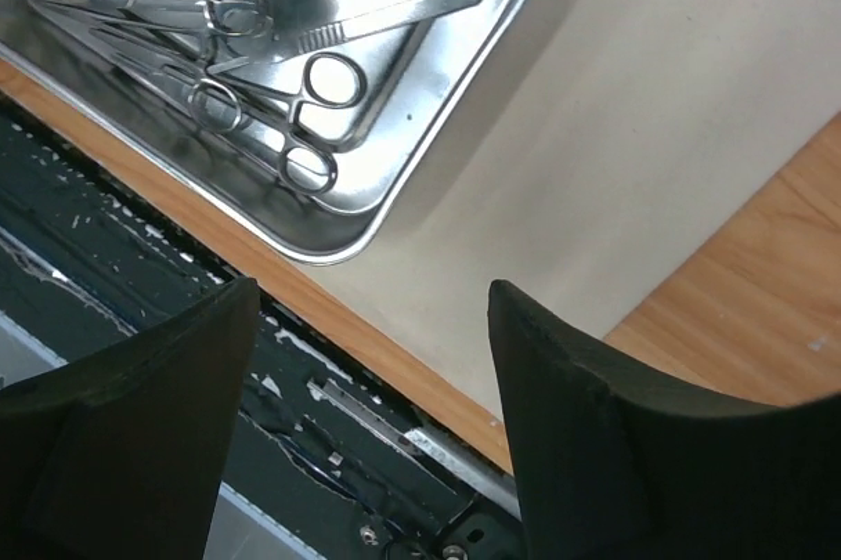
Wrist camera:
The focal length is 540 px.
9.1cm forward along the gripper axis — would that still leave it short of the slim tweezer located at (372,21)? Yes
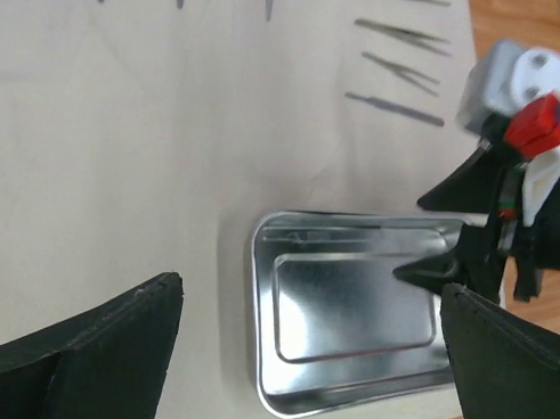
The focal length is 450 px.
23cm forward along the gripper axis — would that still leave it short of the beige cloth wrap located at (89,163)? No
